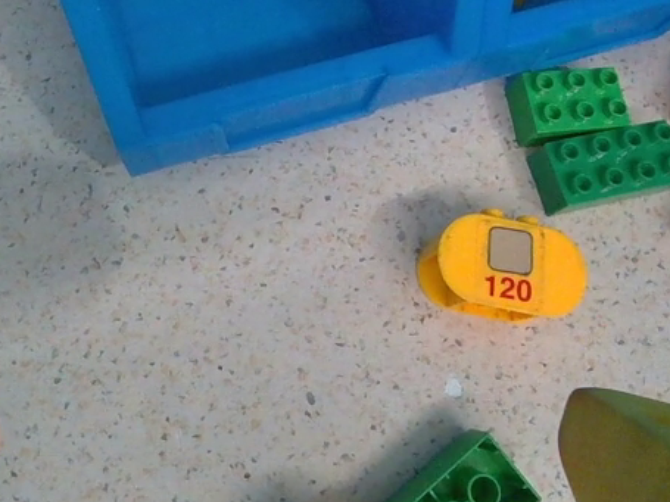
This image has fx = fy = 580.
- Splitting the image with a vertical line between the rounded yellow plastic brick at (494, 267) and the green brick at (608, 165), is the rounded yellow plastic brick at (494, 267) in the left or right part?
- left
- Is it accurate to tell a viewer of this photo that the green brick at (608, 165) sits on the left side of the rounded yellow plastic brick at (494, 267)?
- no
